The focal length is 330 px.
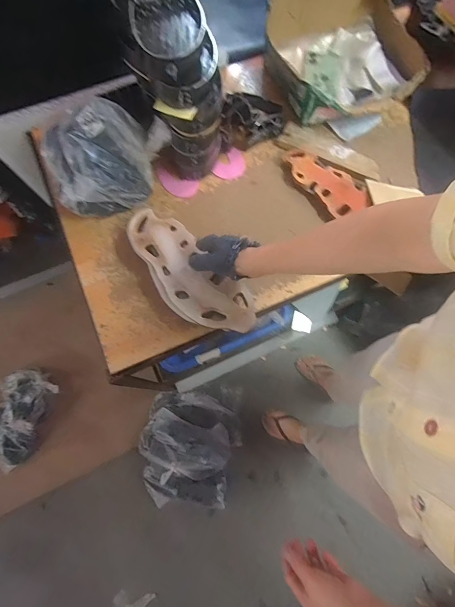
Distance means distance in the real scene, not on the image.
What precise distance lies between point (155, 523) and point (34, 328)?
0.909 metres

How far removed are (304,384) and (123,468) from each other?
0.812 meters

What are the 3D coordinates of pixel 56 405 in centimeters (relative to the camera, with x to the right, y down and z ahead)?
(-63.0, 37.5, 121.3)

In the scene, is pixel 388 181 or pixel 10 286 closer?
pixel 388 181

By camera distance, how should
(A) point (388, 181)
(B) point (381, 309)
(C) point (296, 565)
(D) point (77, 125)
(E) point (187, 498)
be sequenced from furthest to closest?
(B) point (381, 309)
(E) point (187, 498)
(A) point (388, 181)
(D) point (77, 125)
(C) point (296, 565)

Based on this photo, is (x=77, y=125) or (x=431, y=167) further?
(x=431, y=167)

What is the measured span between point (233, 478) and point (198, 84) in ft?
3.814

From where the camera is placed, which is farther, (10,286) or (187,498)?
(10,286)

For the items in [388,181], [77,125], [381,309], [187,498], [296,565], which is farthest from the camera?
[381,309]

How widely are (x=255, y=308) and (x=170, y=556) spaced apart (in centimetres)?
108.8

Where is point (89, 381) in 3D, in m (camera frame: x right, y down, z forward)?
(-0.538, 0.303, 1.281)

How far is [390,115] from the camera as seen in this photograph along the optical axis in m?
0.737

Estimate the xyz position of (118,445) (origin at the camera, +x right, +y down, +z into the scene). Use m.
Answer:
(-0.428, 0.556, 1.289)

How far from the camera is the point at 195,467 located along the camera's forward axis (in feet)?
3.623

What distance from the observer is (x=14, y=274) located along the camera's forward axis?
1.371 meters

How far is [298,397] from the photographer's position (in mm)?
1247

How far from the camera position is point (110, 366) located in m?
0.590

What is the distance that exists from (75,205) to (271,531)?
3.818ft

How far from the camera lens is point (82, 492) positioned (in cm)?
127.7

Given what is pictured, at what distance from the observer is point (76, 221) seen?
67.3 cm

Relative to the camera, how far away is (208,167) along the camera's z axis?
27.43 inches

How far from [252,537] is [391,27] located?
1.498 metres

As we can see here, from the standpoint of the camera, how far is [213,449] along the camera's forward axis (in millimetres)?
1120
